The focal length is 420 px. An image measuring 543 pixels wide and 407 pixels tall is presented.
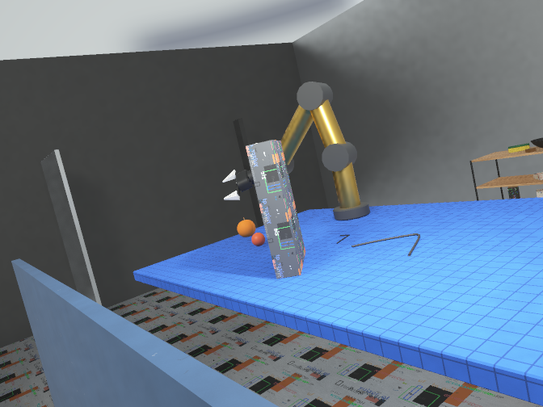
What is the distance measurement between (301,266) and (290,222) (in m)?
0.103

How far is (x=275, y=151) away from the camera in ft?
2.811

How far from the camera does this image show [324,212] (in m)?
1.552

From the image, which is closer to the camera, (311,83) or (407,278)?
(407,278)

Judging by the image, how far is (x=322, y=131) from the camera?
131.3 centimetres

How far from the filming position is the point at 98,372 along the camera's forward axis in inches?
17.29

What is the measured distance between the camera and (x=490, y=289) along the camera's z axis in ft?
1.962

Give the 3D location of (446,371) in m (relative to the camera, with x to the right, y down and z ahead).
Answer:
(0.190, 0.183, 0.468)

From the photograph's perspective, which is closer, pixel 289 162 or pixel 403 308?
pixel 403 308

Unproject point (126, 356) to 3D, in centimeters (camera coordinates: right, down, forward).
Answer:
(-11.3, 12.0, 32.1)

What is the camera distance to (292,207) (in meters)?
0.943

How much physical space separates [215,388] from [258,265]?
78.4 cm

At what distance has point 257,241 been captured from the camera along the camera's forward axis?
47.29 inches

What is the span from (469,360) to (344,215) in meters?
0.876

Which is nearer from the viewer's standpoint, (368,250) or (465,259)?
(465,259)

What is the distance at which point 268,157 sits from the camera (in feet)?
2.709

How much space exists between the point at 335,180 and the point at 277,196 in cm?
53.4

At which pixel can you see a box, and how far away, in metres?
(277, 207), 0.838 metres
